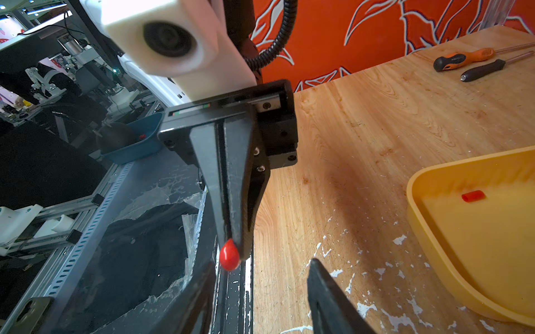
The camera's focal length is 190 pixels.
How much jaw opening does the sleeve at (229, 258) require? Probably around 1.0 cm.
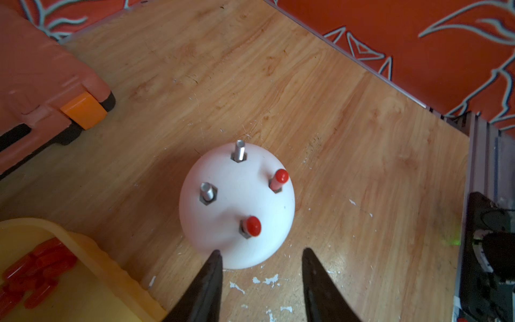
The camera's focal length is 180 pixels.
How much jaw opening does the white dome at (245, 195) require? Probably around 10.0 cm.
